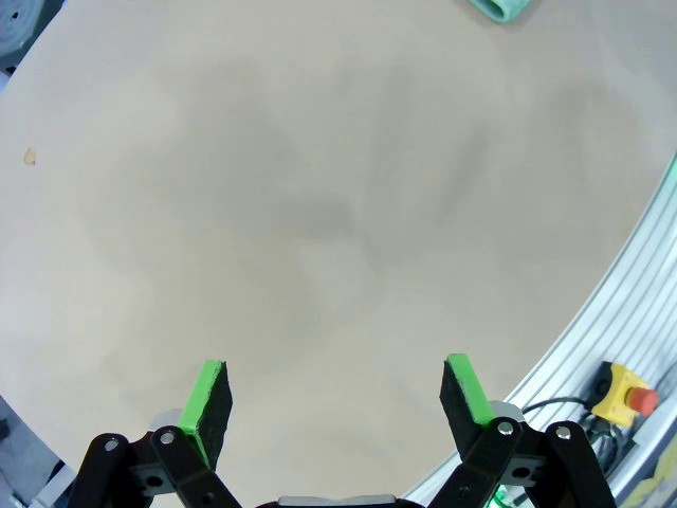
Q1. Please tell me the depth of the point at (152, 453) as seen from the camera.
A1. roughly 0.089 m

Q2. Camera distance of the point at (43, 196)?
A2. roughly 0.283 m

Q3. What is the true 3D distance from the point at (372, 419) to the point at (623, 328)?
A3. roughly 0.434 m

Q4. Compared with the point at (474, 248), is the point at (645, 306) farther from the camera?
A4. yes

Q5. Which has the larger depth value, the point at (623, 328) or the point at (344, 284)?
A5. the point at (623, 328)

